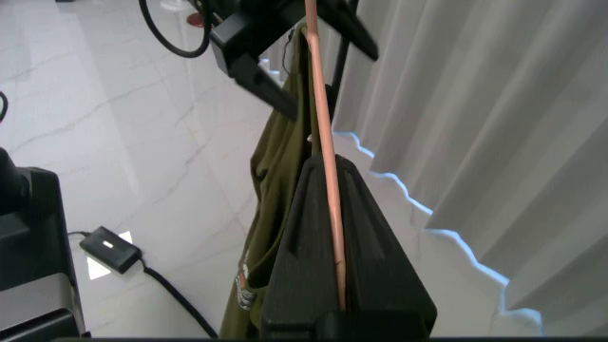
### Need depth of the surface at (117,39) from the camera. Don't use digits.
Two hundred fifty-three centimetres.

### Is the surface at (560,50) or is the surface at (193,294) the farther one from the camera?
The surface at (193,294).

### Out of the surface at (415,224) and the surface at (158,73), which is closer in?
The surface at (415,224).

### How do the surface at (162,284) and the surface at (452,256) compare, which is closer to the camera?
The surface at (162,284).

### Between the surface at (193,294) and the surface at (415,224), how far is it? Don't use digits.
One hundred two centimetres.

